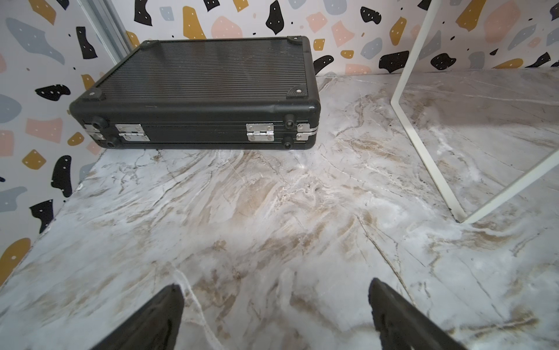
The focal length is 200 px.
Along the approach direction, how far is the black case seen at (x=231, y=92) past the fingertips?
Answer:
7.4 inches along the approach axis.
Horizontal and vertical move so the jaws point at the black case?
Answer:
2.1 inches left and 2.8 inches up in the gripper frame.
